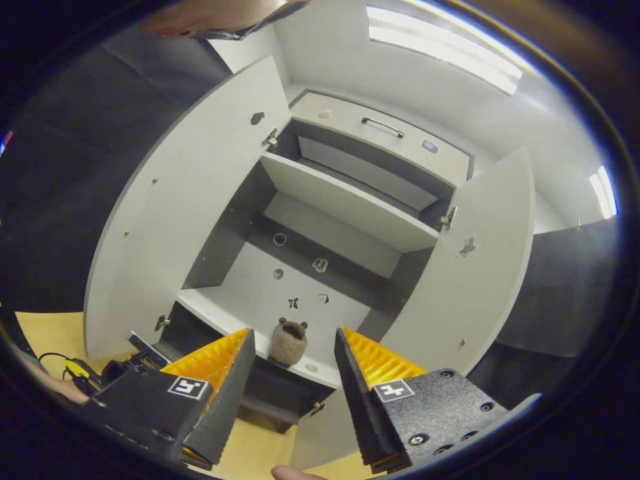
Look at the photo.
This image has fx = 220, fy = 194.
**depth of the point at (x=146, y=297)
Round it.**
30cm

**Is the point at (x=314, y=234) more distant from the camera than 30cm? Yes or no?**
yes

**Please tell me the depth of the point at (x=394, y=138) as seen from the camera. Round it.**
48cm

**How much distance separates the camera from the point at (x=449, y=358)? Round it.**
19cm

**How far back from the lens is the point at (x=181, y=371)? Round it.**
7cm

